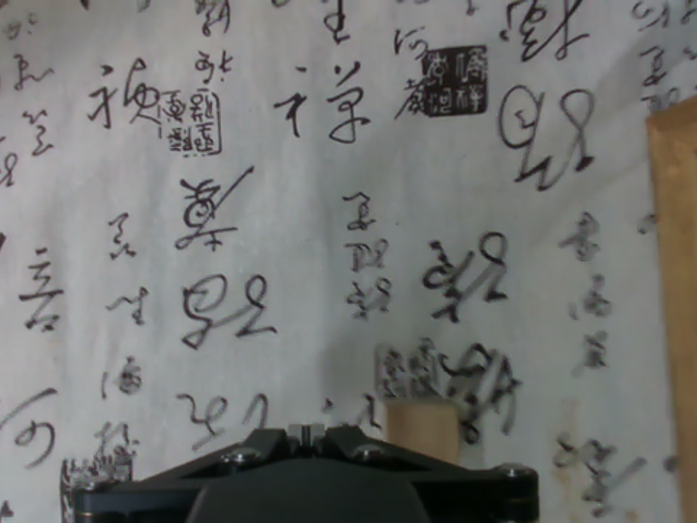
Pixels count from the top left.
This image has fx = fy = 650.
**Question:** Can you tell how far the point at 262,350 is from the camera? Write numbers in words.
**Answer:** Twenty-nine centimetres.

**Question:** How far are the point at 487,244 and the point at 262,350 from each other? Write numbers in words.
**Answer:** Eleven centimetres.

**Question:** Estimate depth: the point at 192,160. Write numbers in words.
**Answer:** Thirty centimetres.

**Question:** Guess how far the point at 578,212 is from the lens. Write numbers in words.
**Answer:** Thirty centimetres.

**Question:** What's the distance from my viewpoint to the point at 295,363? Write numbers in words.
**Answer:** Twenty-nine centimetres.

